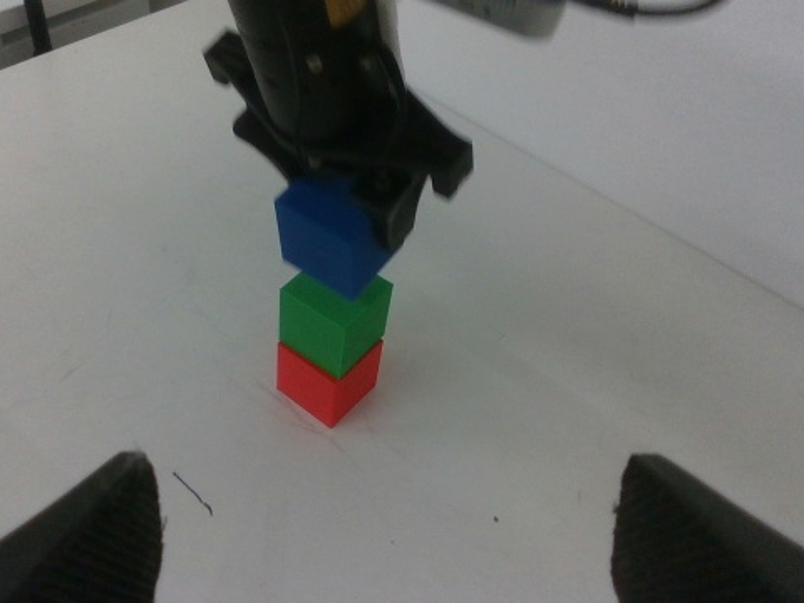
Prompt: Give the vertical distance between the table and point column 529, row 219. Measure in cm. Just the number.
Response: 0.0

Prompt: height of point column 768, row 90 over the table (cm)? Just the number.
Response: 15.0

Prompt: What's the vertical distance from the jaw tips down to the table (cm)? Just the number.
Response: 31.8

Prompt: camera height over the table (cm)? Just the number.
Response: 42.6

